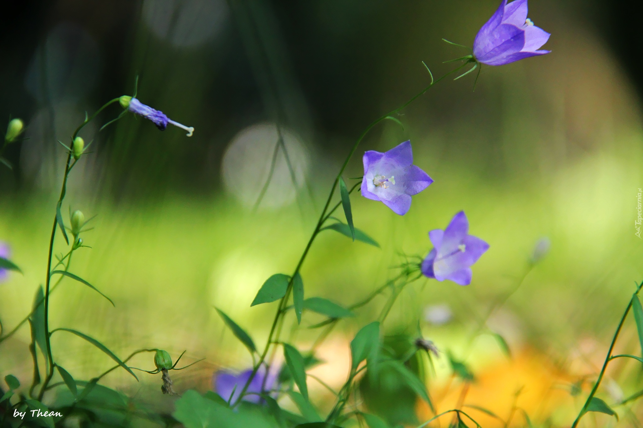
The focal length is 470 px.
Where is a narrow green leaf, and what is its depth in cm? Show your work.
Location: (99, 347)
Edges: (56, 328), (137, 378)
Size in pixels = √((137 − 56)² + (378 − 328)²) = 95 px
Actual size ≈ 3.4 cm
Distance = focal length × actual size / size in pixels = 470 × 3.4 / 95 = 16.8 cm
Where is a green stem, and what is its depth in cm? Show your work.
Location: (320, 223)
Edges: (233, 405), (467, 61)
Size in pixels = √((467 − 233)² + (405 − 61)²) = 416 px
Actual size ≈ 17.3 cm
Distance = focal length × actual size / size in pixels = 470 × 17.3 / 416 = 19.5 cm
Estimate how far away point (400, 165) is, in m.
0.20
